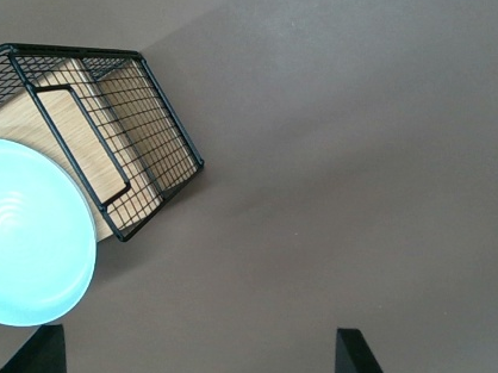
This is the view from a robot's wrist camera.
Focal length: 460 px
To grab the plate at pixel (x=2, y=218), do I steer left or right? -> left
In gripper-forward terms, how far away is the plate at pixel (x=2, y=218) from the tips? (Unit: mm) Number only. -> 272
